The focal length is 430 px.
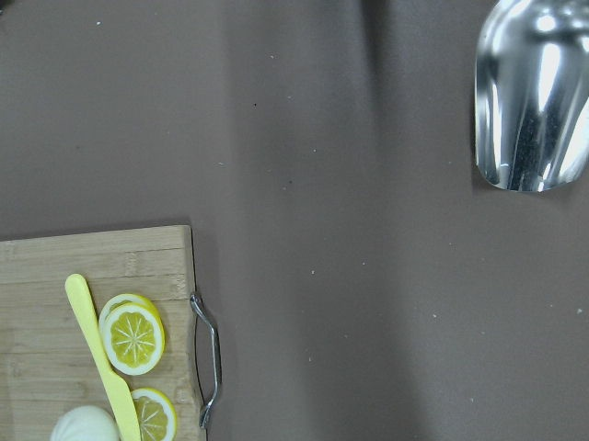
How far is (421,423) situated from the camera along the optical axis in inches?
13.19

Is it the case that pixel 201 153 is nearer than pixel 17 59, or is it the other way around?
pixel 201 153

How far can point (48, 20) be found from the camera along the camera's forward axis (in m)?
0.422

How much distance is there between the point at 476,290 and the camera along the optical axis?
0.328 meters

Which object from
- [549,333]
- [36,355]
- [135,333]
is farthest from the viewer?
[36,355]

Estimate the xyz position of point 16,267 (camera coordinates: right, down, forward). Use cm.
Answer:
(-27.3, 4.8, 41.4)

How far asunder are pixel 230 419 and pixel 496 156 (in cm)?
30.6

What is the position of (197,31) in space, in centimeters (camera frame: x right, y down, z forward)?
(-8.9, -17.0, 38.5)

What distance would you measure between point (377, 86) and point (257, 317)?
0.718 ft

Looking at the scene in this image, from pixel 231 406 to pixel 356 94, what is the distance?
28.8 centimetres

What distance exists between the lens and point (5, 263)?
0.418 m

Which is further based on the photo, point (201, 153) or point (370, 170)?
point (201, 153)

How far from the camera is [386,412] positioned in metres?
0.341

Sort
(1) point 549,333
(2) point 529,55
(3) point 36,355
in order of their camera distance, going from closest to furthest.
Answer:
(2) point 529,55 < (1) point 549,333 < (3) point 36,355

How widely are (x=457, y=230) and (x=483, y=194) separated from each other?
0.034 metres

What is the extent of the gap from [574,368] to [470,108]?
0.687 ft

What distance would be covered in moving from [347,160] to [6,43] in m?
0.372

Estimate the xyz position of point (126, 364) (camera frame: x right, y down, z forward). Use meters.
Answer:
(-0.144, 0.123, 0.361)

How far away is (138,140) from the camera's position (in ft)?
1.302

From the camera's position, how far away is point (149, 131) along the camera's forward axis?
1.295 feet

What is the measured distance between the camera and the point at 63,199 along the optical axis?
0.415 meters

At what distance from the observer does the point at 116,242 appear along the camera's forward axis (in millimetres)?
383

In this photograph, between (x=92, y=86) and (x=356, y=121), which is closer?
(x=356, y=121)
